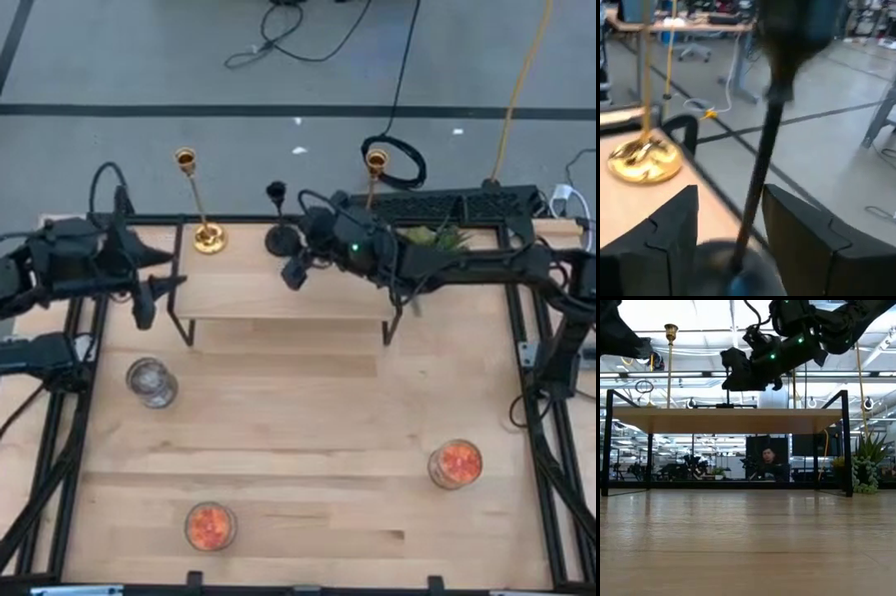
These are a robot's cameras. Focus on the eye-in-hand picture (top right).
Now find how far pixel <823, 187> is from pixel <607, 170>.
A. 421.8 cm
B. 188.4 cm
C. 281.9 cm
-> B
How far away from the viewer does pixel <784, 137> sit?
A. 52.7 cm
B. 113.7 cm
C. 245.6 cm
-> C
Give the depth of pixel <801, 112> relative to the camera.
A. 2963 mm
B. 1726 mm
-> A
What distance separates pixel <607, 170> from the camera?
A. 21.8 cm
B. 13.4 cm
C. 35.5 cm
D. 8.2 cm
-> A
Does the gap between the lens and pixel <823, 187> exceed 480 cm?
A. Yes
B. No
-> B
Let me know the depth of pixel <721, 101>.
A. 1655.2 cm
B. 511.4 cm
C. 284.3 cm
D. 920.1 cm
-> C
